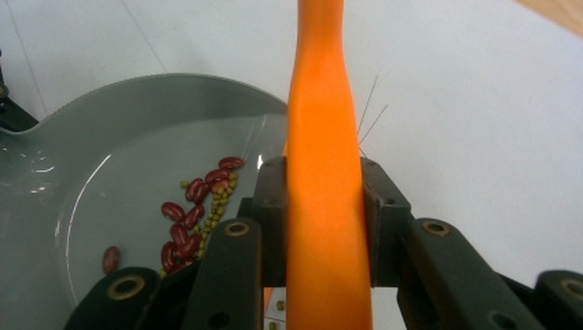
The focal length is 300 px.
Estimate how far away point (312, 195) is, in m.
0.09
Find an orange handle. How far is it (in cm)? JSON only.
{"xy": [329, 279], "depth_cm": 7.5}
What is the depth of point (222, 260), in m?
0.06
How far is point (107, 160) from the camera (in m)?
0.20
